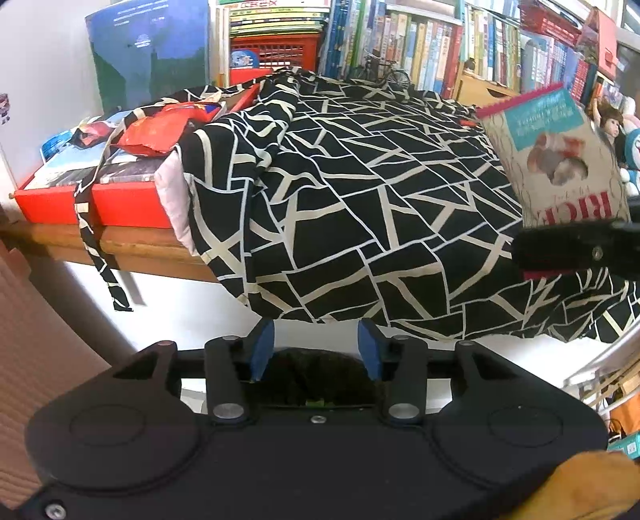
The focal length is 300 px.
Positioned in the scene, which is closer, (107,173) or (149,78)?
(107,173)

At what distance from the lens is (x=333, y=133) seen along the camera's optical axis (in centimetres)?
42.9

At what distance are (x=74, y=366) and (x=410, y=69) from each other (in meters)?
0.982

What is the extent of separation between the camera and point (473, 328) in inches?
12.49

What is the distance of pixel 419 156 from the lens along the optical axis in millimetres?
402

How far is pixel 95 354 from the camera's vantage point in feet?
1.266

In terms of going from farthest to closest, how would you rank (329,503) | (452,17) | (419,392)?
(452,17) > (419,392) > (329,503)

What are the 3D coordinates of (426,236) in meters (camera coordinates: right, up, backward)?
(0.107, 0.016, -0.282)

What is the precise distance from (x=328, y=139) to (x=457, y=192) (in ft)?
0.637

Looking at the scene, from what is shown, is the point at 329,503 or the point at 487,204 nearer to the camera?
the point at 329,503

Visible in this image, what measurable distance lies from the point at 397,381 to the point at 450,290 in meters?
0.230

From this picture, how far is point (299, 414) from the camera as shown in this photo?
0.060 m

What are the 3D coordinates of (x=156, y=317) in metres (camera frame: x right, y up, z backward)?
(-0.268, -0.108, -0.436)

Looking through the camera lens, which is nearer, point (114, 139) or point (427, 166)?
point (114, 139)

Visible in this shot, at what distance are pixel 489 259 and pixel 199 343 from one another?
475 millimetres

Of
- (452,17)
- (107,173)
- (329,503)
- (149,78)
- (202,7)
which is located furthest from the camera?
(452,17)

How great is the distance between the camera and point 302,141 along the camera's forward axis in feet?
1.331

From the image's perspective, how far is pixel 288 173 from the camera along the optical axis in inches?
13.47

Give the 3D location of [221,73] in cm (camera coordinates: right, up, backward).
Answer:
(-21.5, 40.0, -55.4)

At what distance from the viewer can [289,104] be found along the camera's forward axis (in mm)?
437

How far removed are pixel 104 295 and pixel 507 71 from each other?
44.82 inches

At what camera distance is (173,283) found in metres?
0.361

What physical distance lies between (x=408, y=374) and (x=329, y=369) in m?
0.442
